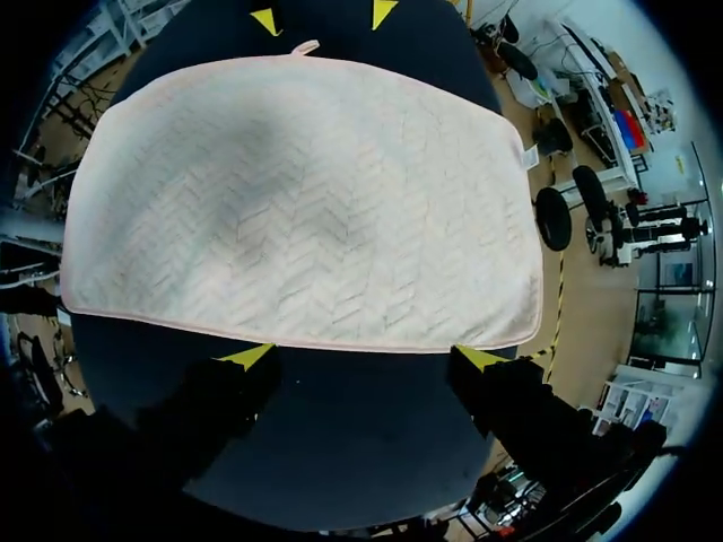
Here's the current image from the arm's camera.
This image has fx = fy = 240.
The distance between the lens and the small white label at [530, 156] is 25.7 centimeters.
In this image, the depth of the surface at [371, 268] is roughly 22.7 centimeters.
Relative to the camera, the surface at [208, 324] sits at a depth of 19.1 centimeters.
The picture puts the surface at [307, 120] at a depth of 21.6 centimeters.
The surface at [319, 80] has a depth from the camera of 21.5 centimeters.
